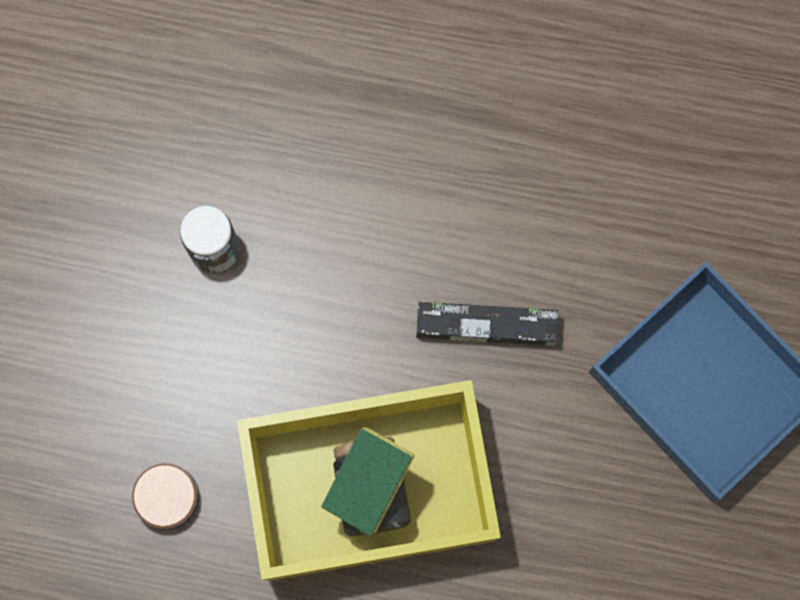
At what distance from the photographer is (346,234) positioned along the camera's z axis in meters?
2.197

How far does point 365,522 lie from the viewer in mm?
2009

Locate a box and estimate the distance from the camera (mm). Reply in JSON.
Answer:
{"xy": [487, 323], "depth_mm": 2134}

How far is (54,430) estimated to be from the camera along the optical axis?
214.4cm

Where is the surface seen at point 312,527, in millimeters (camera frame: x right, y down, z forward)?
(-115, 299, 2119)

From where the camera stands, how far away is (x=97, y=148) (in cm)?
221.8

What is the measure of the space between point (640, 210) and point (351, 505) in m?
0.577

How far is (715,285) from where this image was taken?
2.161 m

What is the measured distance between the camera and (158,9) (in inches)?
88.82

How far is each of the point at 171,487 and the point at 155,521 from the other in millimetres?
48

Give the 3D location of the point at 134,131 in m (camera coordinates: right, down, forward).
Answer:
(-0.367, -0.233, 2.222)

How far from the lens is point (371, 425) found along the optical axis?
2.145 meters

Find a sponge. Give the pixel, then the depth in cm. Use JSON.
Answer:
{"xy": [367, 481], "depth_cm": 200.7}

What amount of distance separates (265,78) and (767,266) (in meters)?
0.737

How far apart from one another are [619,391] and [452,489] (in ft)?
0.837

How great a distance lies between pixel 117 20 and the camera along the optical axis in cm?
225.3
